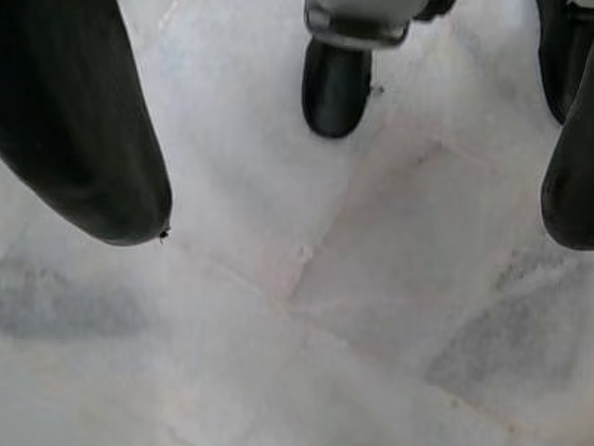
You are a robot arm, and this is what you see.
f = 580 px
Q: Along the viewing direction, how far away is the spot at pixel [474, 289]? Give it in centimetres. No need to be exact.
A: 65 centimetres.
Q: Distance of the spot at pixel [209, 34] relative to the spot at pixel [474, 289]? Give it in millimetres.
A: 403 millimetres.
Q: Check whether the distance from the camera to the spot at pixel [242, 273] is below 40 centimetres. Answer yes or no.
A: No.
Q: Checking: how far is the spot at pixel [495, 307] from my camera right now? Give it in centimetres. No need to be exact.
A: 65 centimetres.
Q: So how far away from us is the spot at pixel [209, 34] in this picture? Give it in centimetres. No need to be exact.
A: 65 centimetres.
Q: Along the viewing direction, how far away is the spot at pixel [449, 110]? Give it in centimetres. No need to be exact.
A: 65 centimetres.
